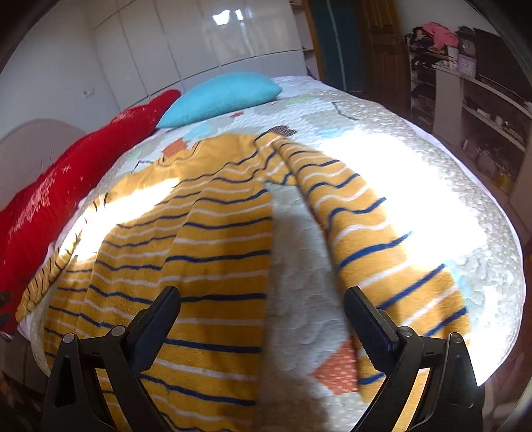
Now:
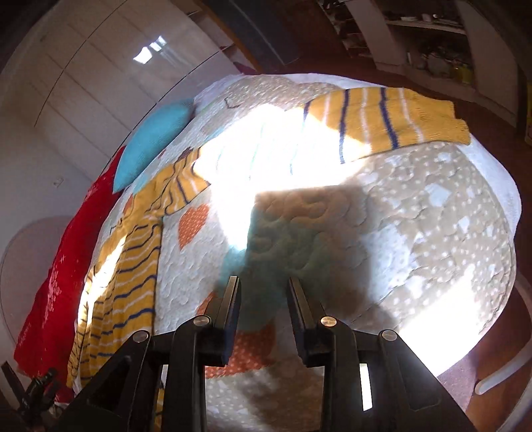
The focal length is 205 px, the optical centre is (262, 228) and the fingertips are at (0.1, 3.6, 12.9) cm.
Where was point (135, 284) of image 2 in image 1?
[222, 252]
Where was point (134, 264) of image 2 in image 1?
[215, 223]
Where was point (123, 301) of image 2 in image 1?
[188, 266]
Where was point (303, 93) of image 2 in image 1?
[430, 151]
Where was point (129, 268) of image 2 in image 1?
[204, 224]
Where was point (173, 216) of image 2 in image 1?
[290, 190]
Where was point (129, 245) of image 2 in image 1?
[199, 194]
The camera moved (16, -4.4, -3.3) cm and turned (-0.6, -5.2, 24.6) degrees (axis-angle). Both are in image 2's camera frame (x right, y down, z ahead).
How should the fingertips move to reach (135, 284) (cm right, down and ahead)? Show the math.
Same point in image 1: (222, 252)
Lens distortion: too large to triangulate
Estimated depth ~ 22.6 cm
Right of the camera ~ -16.9 cm
Down from the camera ~ 7.5 cm
Offset = (right, down, depth) - fingertips = (-16.9, 7.5, 22.6) - (0.1, 3.6, 12.9) = (-17.0, 3.9, 9.7) cm
Between the fingers? no
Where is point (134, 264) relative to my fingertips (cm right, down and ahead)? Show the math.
Same point in image 1: (215, 223)
Lens distortion: too large to triangulate
Estimated depth ~ 25.7 cm
Right of the camera ~ -19.0 cm
Down from the camera ~ 5.4 cm
Offset = (right, down, depth) - fingertips = (-19.0, 5.4, 25.7) - (0.1, 3.6, 12.9) = (-19.1, 1.8, 12.8) cm
Between the fingers? no
